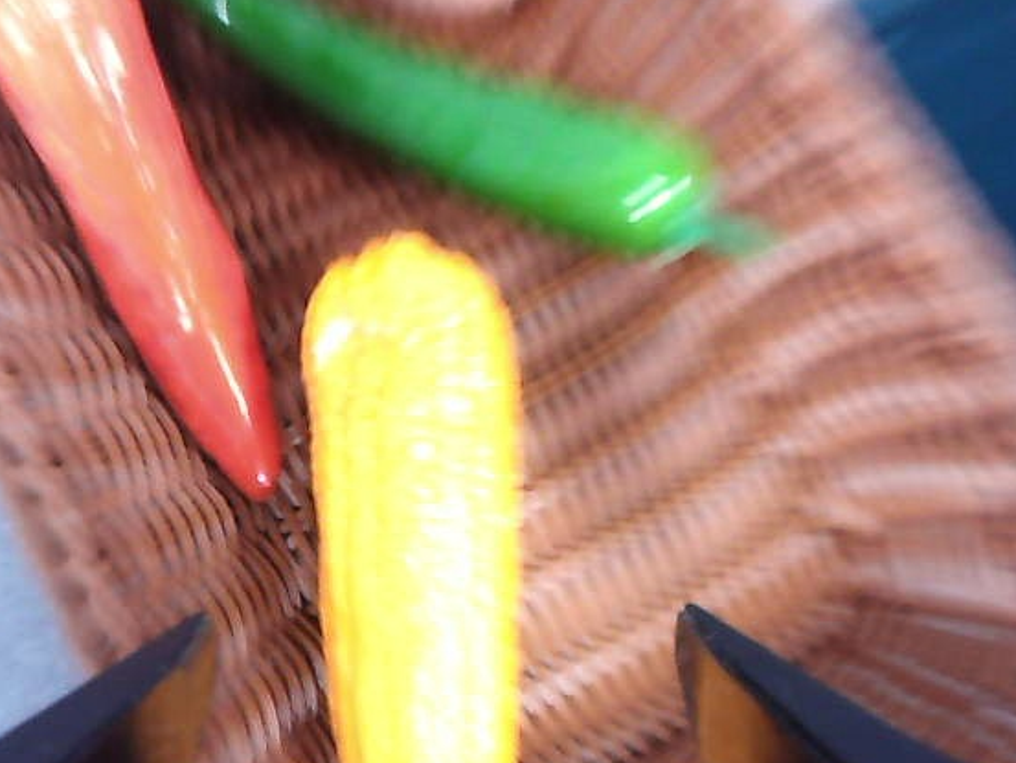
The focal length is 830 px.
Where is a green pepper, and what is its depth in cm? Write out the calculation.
Position in the image: (493, 135)
Edge pixels: (227, 41), (769, 234)
Size in pixels = √((769 − 227)² + (234 − 41)²) = 575 px
Physical size ≈ 14.5 cm
Distance = focal length × physical size / size in pixels = 830 × 14.5 / 575 = 20.9 cm
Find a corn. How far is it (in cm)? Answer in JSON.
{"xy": [412, 543], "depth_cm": 17.3}
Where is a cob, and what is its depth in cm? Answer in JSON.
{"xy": [436, 725], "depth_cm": 17.0}
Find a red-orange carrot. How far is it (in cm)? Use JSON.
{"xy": [124, 212], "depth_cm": 19.2}
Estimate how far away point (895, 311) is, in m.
0.186
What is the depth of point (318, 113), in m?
0.224
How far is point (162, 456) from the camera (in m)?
0.195
